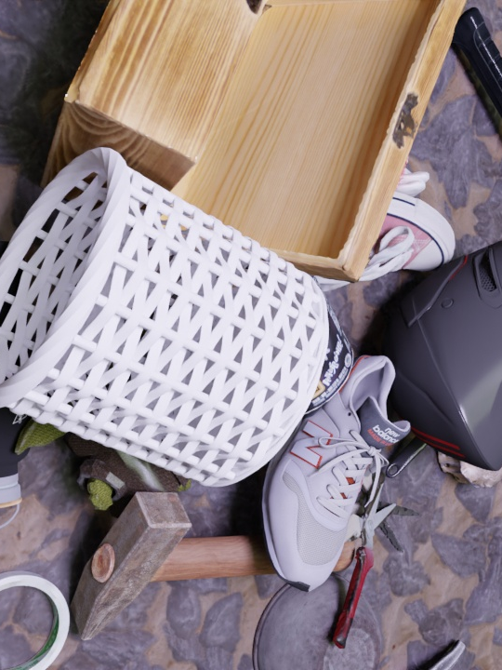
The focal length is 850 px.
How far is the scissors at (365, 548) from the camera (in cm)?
85.8
